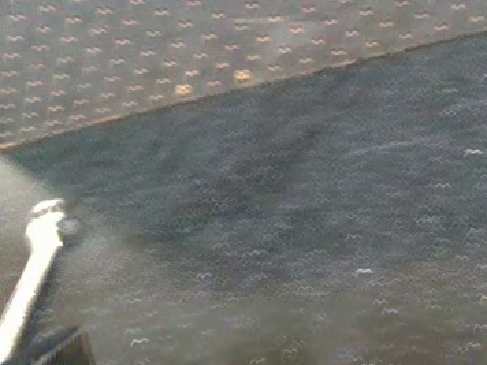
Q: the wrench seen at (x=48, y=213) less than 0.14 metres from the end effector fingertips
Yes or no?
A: No.
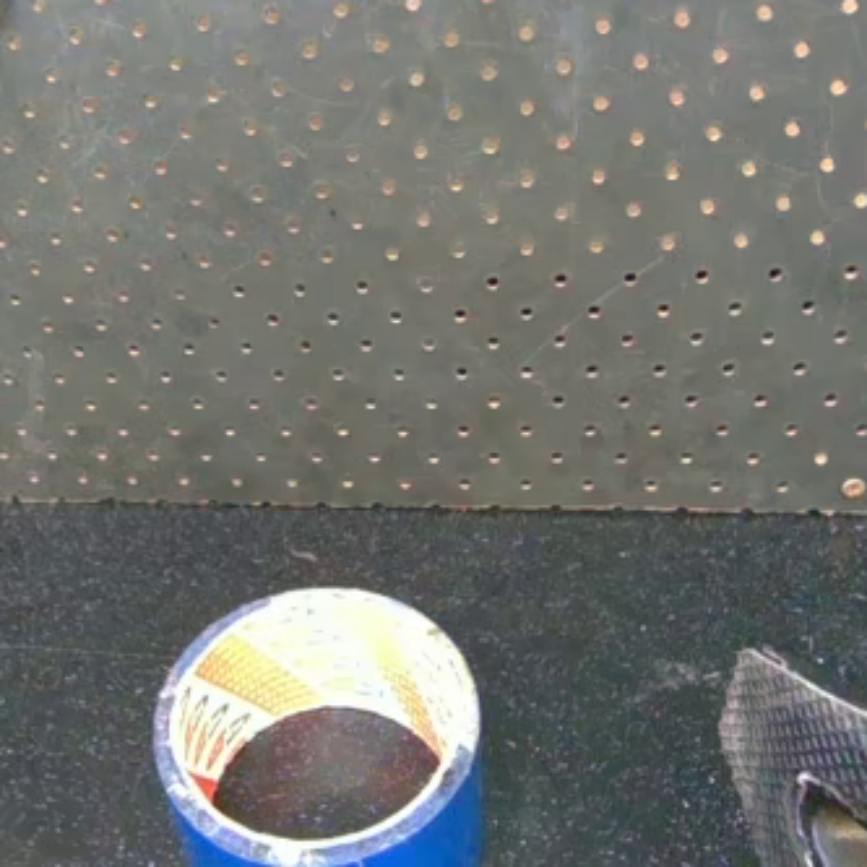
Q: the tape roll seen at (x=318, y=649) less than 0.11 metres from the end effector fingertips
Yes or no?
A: No.
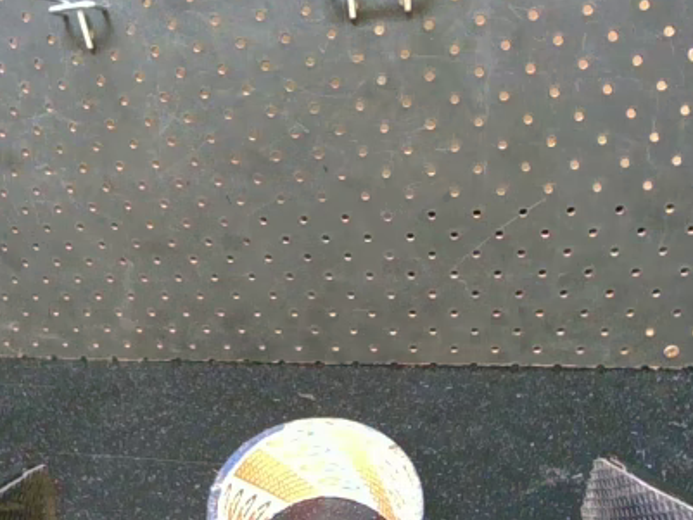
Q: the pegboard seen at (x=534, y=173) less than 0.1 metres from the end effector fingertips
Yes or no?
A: No.
